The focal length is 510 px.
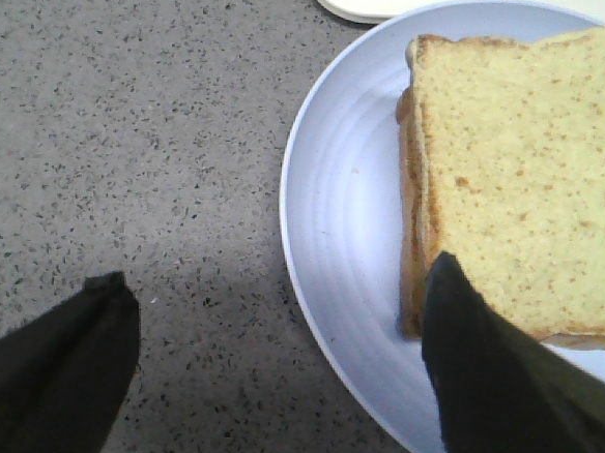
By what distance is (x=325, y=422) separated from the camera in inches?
8.05

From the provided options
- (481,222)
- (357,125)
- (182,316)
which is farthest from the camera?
(357,125)

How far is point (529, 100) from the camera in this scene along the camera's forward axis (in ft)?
0.66

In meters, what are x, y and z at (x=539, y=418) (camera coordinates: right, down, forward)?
(0.034, 0.028, 0.076)

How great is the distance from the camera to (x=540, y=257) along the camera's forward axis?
0.622ft

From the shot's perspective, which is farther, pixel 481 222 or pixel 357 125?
pixel 357 125

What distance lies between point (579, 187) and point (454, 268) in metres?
0.11

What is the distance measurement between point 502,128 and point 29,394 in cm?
18.3

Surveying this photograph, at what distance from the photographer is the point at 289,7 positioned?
27.6 centimetres

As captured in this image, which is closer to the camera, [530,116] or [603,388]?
[603,388]

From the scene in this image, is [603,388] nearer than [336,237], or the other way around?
[603,388]

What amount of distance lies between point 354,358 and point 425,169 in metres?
0.08

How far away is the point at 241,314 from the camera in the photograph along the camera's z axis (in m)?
0.22

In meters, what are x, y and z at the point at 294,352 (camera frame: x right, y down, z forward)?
(-0.003, 0.052, 0.213)

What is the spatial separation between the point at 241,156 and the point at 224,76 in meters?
0.05

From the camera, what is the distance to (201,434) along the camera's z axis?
19.8cm

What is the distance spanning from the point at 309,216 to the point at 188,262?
0.185 ft

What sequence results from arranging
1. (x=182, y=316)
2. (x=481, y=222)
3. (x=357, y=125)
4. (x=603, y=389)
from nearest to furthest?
(x=603, y=389) < (x=481, y=222) < (x=182, y=316) < (x=357, y=125)

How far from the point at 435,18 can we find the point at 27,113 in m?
0.20

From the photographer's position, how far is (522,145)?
198mm

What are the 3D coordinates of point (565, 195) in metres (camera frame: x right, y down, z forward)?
(0.098, -0.012, 0.193)

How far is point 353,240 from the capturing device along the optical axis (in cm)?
23.0

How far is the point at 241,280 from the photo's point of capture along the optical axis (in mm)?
221
